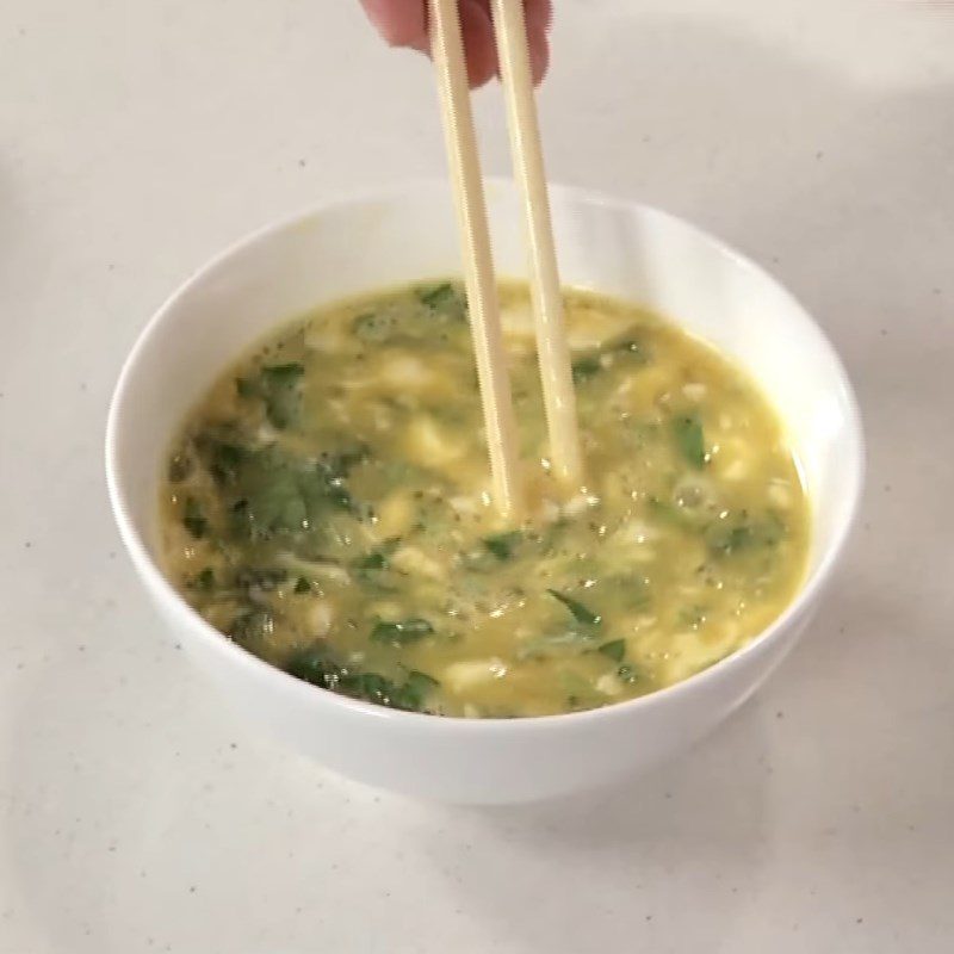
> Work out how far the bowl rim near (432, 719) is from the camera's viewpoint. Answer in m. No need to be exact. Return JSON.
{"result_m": 0.35}
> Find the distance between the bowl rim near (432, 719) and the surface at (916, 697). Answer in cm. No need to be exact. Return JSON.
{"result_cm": 13}
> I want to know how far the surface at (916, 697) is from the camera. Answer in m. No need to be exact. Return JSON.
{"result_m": 0.43}
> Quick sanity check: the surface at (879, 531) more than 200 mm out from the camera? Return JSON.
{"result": true}
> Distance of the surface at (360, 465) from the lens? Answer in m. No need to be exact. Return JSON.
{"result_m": 0.44}
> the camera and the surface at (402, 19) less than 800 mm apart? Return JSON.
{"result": true}
